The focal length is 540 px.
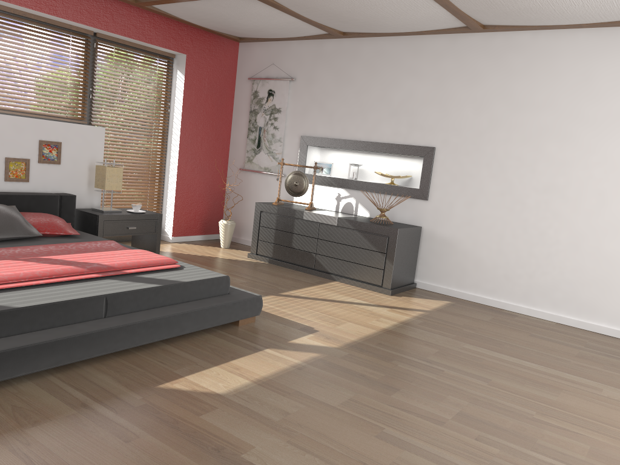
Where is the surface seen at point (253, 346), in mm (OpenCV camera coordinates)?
(-331, 671, 3175)

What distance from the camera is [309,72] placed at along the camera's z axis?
592 cm

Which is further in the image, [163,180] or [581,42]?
[163,180]

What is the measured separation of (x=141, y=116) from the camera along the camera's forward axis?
579 cm

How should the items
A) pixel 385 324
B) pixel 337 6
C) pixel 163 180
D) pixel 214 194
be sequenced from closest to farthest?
pixel 385 324, pixel 337 6, pixel 163 180, pixel 214 194

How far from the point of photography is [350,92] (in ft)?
18.5

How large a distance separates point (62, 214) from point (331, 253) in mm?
2464

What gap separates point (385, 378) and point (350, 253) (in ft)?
7.29

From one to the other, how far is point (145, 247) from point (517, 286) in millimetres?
3578

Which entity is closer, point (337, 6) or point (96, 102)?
point (337, 6)

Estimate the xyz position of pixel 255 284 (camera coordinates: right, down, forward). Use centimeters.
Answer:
(-47, 45, 467)

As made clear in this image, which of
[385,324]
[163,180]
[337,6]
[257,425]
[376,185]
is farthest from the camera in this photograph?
[163,180]

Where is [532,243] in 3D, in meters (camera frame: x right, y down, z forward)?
(1.92, 0.10, 4.64)

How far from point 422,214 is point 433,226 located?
0.51ft

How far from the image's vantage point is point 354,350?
3300mm

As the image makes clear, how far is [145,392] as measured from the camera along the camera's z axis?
2437 millimetres

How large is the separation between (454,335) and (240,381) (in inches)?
71.8

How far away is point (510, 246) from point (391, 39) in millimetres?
2331

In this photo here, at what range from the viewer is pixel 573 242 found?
14.6 feet

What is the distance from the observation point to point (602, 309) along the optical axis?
434 centimetres

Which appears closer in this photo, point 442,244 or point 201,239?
point 442,244

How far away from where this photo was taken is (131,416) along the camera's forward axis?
221cm

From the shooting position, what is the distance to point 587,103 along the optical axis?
4.34 meters
